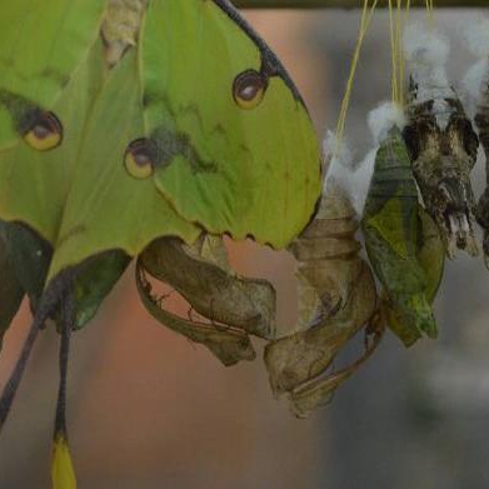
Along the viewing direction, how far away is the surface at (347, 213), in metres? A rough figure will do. 0.39 m.
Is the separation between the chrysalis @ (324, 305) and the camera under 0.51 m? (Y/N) Y.
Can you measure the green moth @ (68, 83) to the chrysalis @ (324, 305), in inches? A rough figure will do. 3 in.
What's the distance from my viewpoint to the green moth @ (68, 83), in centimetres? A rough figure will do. 38 cm.
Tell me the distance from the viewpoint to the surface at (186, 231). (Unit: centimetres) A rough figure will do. 37 cm.
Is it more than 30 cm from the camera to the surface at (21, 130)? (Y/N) Y.
